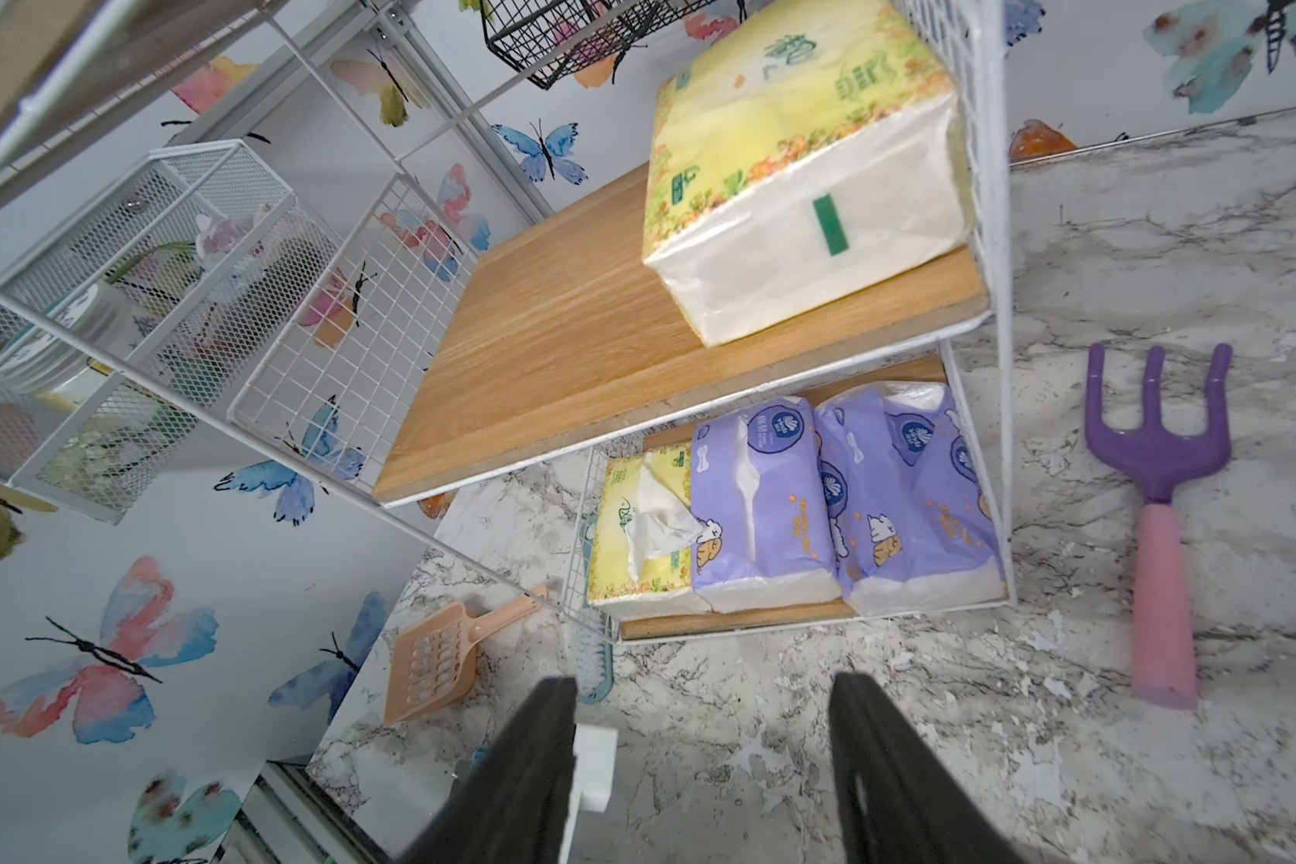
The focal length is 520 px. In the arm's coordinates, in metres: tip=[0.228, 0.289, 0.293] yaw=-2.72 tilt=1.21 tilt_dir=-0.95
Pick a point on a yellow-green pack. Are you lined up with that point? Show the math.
Yellow-green pack: at (802, 165)
Spot straight below the gripper: (926, 827)
Offset right in the picture ≈ 0.043 m (as if seen from straight overhead; perspective puts the point's pixel left of the landing spot)
Offset up in the picture ≈ 0.118 m
Picture right, in the arm's axes = (cos(yaw), sin(yaw)) = (cos(-2.72), sin(-2.72)) = (-0.912, -0.409)
Picture up, in the arm's axes = (-sin(yaw), cos(yaw)) = (0.409, -0.912)
Move = offset right * picture right + offset up * picture up = 0.043 * (-0.912, -0.409) + 0.118 * (0.409, -0.912) = (0.009, -0.125) m
Target = tip + move = (0.228, 0.289) + (0.009, -0.125) = (0.237, 0.164) m
Distance to move = sqrt(0.009^2 + (-0.125)^2) = 0.125 m
Lined up (within 0.02 m)? 0.125 >= 0.02, so no
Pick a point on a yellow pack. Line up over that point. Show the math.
Yellow pack: at (637, 540)
Spot straight below the gripper: (926, 827)
Offset right in the picture ≈ -0.154 m
Offset up in the picture ≈ 0.162 m
Picture right, in the arm's axes = (cos(yaw), sin(yaw)) = (cos(-2.72), sin(-2.72)) = (-0.912, -0.409)
Picture up, in the arm's axes = (-sin(yaw), cos(yaw)) = (0.409, -0.912)
Move = offset right * picture right + offset up * picture up = -0.154 * (-0.912, -0.409) + 0.162 * (0.409, -0.912) = (0.207, -0.085) m
Target = tip + move = (0.228, 0.289) + (0.207, -0.085) = (0.435, 0.204) m
Distance to move = sqrt(0.207^2 + (-0.085)^2) = 0.224 m
Lined up already (within 0.02 m)? 0.224 >= 0.02, so no
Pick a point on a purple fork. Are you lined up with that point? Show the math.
Purple fork: at (1157, 429)
Spot straight below the gripper: (926, 827)
Offset right in the picture ≈ 0.196 m
Offset up in the picture ≈ 0.190 m
Picture right, in the arm's axes = (cos(yaw), sin(yaw)) = (cos(-2.72), sin(-2.72)) = (-0.912, -0.409)
Picture up, in the arm's axes = (-sin(yaw), cos(yaw)) = (0.409, -0.912)
Move = offset right * picture right + offset up * picture up = 0.196 * (-0.912, -0.409) + 0.190 * (0.409, -0.912) = (-0.101, -0.253) m
Target = tip + move = (0.228, 0.289) + (-0.101, -0.253) = (0.127, 0.036) m
Distance to move = sqrt((-0.101)^2 + (-0.253)^2) = 0.272 m
Lined up (within 0.02 m)? 0.272 >= 0.02, so no
